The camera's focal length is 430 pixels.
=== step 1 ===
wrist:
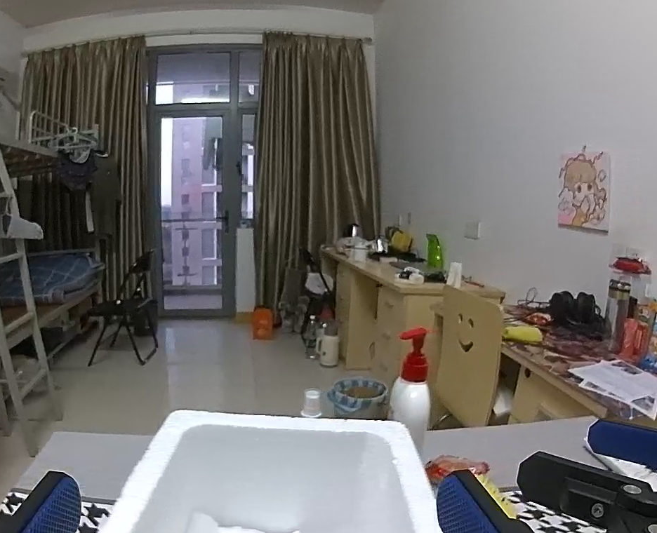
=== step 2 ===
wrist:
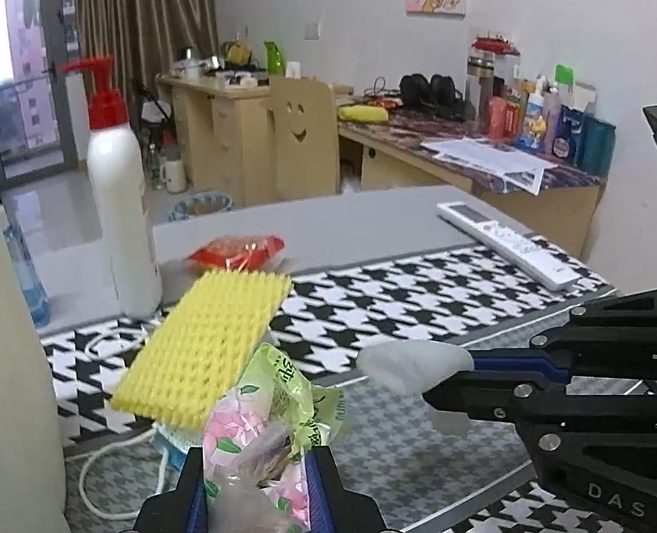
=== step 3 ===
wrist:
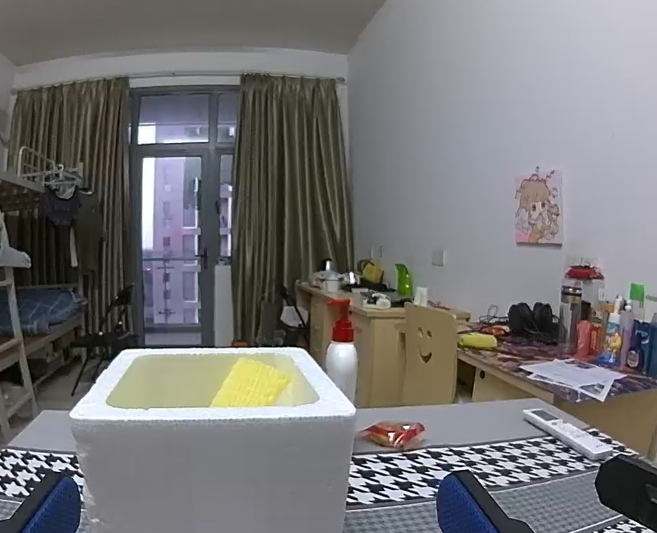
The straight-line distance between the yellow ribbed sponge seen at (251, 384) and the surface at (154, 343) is 3.9 m.
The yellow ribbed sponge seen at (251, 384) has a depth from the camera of 0.3 m.
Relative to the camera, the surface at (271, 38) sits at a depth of 3.8 m.
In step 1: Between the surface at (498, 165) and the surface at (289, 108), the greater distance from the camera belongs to the surface at (289, 108).
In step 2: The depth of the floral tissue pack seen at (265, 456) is 0.1 m.
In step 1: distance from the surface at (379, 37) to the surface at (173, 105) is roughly 2.0 m
